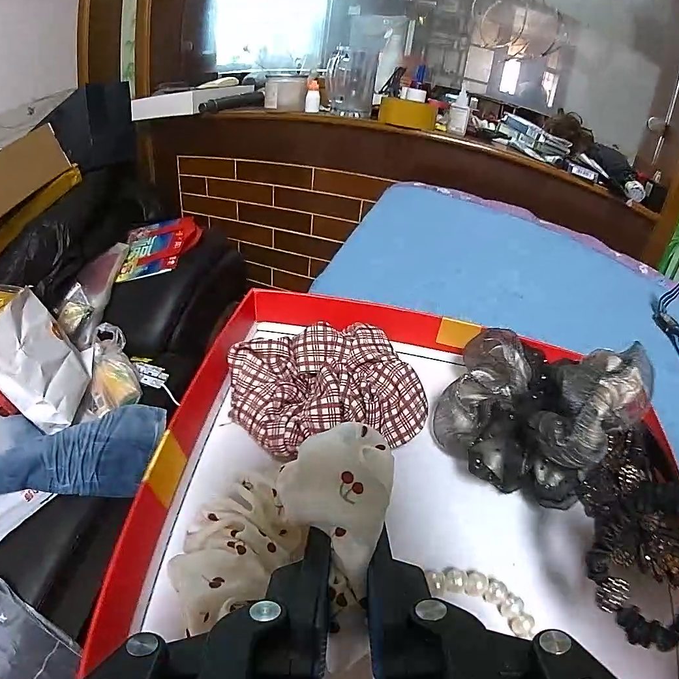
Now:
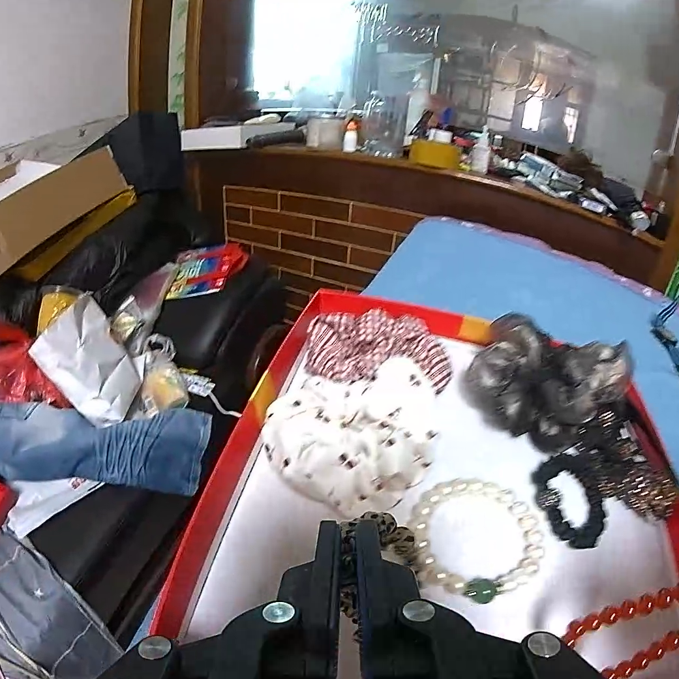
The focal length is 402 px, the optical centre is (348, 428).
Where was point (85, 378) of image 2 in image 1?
[26, 383]
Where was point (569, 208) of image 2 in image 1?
[556, 174]
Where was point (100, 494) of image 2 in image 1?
[54, 506]
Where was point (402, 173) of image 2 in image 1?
[370, 134]
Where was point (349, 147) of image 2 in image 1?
[311, 108]
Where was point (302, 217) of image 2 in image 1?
[262, 185]
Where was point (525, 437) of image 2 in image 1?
[516, 495]
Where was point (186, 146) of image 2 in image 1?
[136, 116]
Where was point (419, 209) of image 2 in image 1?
[389, 173]
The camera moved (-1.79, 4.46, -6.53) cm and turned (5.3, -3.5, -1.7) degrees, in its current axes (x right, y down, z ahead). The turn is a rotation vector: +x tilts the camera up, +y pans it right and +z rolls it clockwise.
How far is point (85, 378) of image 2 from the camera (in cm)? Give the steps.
In image 1: (26, 383)
Lens distortion: too large to triangulate
Depth by eye: about 56.5 cm
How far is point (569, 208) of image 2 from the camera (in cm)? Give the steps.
In image 1: (556, 174)
Lens distortion: too large to triangulate
Depth by eye: about 63.1 cm
